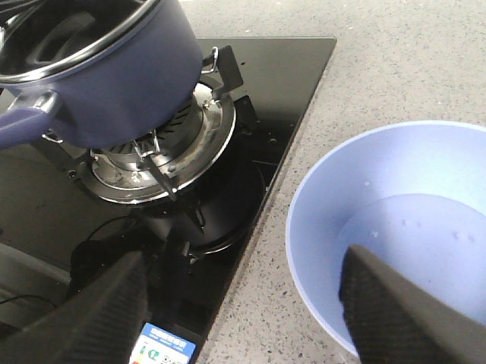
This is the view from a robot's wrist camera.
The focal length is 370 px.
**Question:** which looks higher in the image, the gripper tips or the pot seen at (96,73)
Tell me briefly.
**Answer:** The pot seen at (96,73) is higher in the image.

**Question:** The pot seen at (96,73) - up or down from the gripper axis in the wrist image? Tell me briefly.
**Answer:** Up, in its own frame.

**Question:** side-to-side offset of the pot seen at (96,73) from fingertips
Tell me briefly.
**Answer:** From here, 10cm left.

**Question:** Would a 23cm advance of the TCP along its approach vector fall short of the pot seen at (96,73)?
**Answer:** no

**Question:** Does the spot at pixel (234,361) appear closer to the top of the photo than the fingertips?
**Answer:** No.

